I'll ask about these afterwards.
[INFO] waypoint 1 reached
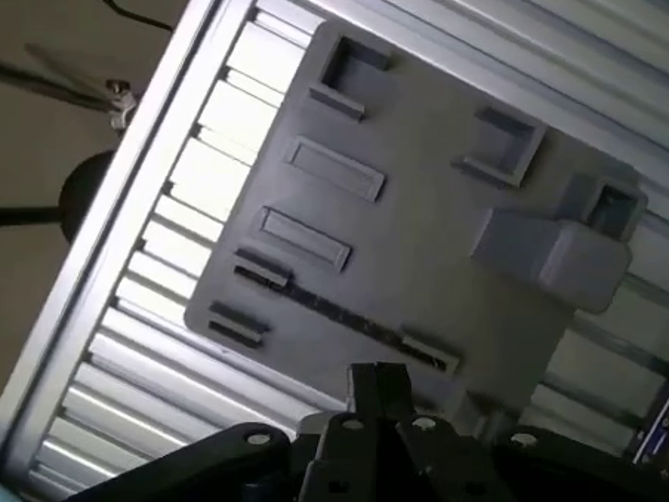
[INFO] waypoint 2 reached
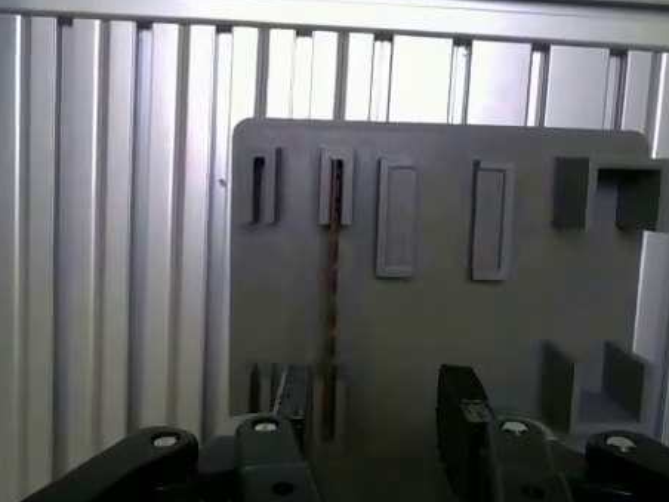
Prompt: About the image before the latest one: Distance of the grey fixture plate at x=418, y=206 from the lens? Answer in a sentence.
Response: Its depth is about 35.2 cm.

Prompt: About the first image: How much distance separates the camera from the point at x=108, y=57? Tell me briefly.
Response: Roughly 112.0 cm.

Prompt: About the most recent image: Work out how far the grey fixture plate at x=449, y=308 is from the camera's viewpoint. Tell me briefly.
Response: About 29.6 cm from the camera.

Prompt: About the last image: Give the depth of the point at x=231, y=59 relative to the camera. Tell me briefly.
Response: 28.7 cm from the camera.

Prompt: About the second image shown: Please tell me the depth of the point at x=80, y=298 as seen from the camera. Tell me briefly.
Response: 30.1 cm.

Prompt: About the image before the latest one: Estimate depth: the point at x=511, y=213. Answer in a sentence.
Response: It's roughly 32.1 cm from the lens.

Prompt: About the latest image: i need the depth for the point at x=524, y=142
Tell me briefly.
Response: Around 28.4 cm.

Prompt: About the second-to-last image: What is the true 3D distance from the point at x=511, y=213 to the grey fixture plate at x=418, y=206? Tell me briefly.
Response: About 5.7 cm, straight-line.

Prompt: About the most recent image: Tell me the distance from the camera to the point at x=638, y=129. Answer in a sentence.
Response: It's about 29.3 cm away.

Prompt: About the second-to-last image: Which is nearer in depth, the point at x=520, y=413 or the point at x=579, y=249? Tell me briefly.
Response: The point at x=579, y=249, I think.

